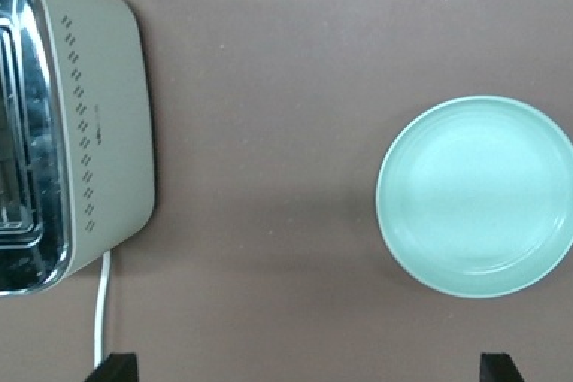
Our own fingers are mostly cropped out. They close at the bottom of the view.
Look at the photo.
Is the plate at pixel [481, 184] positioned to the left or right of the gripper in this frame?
right
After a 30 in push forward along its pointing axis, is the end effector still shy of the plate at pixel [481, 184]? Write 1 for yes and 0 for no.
0
